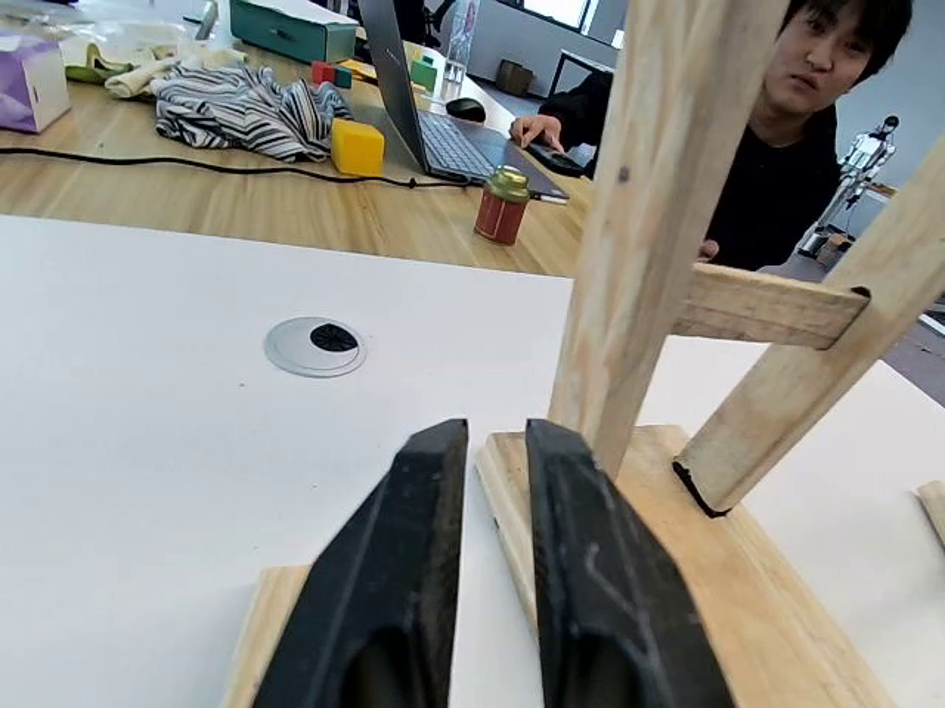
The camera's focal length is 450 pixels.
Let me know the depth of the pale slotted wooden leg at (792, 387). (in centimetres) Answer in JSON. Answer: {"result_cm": 21}
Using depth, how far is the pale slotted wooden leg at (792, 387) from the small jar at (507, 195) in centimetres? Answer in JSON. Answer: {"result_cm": 39}
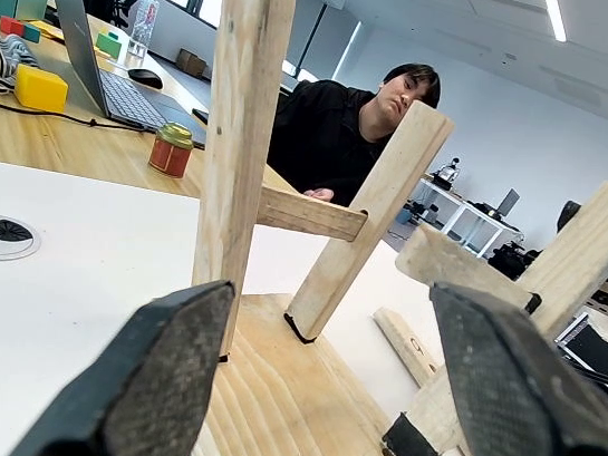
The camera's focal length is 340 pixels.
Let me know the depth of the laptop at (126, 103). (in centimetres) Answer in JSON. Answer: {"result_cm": 70}
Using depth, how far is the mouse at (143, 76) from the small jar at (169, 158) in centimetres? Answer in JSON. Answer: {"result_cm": 57}
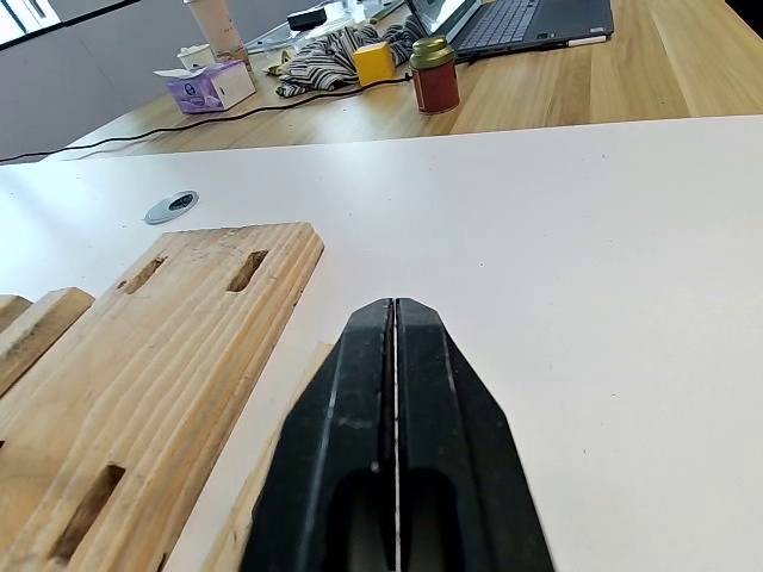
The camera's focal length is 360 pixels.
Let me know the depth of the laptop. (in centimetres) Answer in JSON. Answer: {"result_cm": 55}
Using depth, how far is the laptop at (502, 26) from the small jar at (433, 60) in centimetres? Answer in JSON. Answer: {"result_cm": 25}
